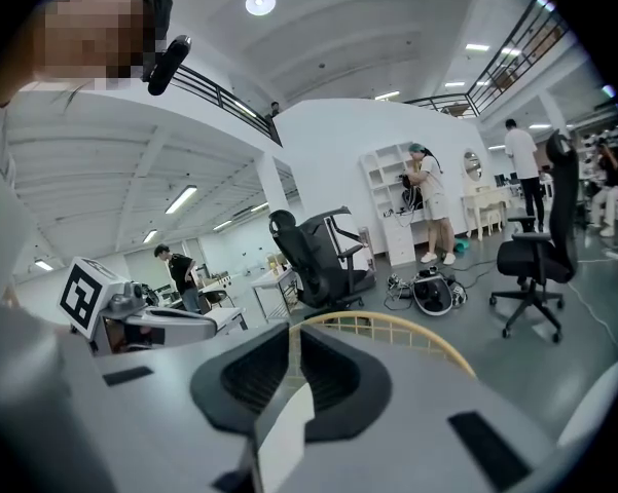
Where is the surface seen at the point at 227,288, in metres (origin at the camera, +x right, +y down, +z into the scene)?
(-2.202, 1.135, 3.803)

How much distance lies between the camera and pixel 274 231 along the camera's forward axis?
121.5cm

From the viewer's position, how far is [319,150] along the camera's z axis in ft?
8.811

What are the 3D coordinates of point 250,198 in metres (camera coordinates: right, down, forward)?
(-1.851, -1.540, 4.627)

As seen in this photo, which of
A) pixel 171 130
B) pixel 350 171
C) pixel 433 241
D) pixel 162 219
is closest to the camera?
pixel 171 130

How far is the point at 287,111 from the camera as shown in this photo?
265.2cm

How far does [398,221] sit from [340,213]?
0.984 m

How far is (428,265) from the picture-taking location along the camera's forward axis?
5.923 ft

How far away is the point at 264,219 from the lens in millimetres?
5053

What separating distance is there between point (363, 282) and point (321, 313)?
66.1 cm

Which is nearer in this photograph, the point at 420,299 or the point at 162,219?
the point at 420,299

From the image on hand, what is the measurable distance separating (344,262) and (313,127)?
2.641m

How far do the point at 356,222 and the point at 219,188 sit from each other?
304.5cm

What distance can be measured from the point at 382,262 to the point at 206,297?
10.833ft

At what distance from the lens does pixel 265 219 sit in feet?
16.549

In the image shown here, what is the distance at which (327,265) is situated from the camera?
174.8 cm

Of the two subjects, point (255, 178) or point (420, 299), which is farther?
point (255, 178)

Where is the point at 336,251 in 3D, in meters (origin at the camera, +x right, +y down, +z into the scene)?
(0.315, 0.052, 1.748)

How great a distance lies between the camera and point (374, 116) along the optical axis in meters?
2.236

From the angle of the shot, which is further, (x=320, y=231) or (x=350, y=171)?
(x=350, y=171)

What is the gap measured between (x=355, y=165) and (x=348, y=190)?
1.506 ft

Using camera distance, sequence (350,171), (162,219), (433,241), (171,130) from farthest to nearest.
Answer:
1. (162,219)
2. (350,171)
3. (433,241)
4. (171,130)

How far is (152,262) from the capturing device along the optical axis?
3.859 m
